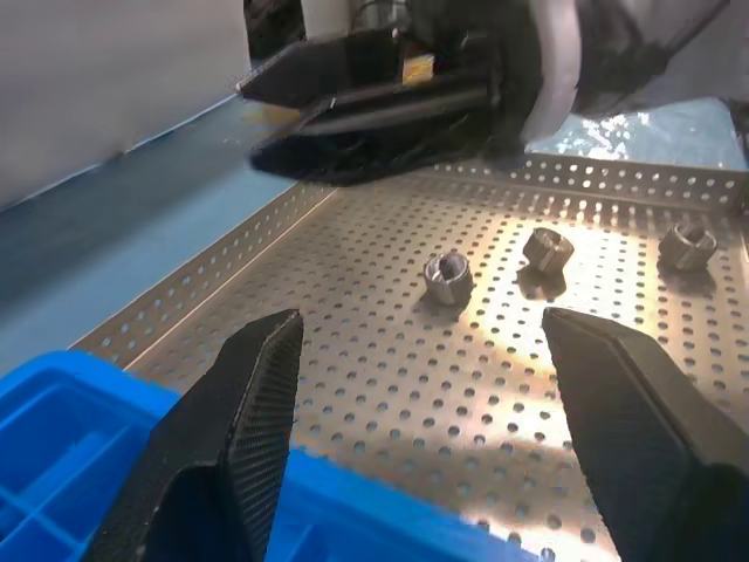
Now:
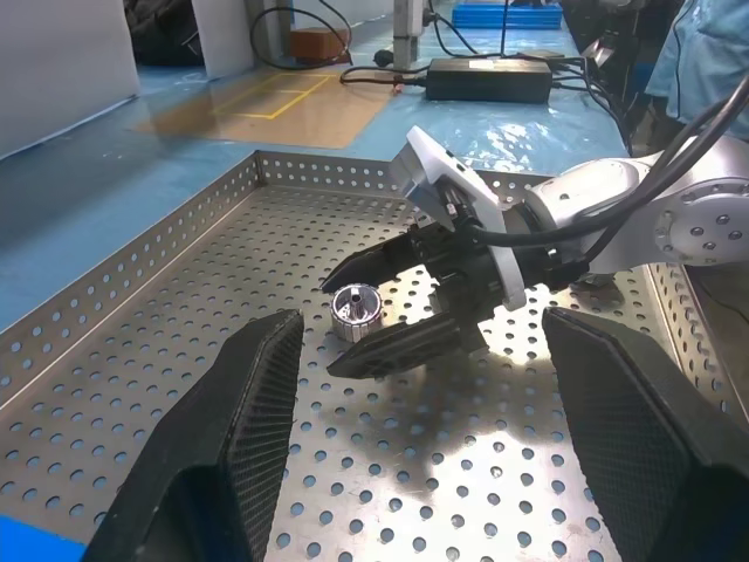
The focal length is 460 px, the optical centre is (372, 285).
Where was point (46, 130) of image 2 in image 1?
[180, 118]
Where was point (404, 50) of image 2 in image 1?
hidden
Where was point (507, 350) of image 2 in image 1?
hidden
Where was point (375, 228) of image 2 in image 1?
[467, 209]
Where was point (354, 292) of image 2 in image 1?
[441, 257]
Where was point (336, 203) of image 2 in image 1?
[431, 186]
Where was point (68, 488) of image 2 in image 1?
hidden
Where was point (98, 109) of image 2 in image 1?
[220, 99]
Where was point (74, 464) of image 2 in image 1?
hidden
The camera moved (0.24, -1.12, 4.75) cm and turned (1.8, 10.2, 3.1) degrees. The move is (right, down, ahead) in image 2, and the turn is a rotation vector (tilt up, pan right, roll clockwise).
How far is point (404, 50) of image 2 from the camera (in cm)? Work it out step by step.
In image 1: hidden, so can't triangulate
Depth by eye ≈ 90.0 cm
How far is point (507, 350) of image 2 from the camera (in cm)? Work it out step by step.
In image 1: hidden, so can't triangulate
Depth by eye ≈ 28.7 cm
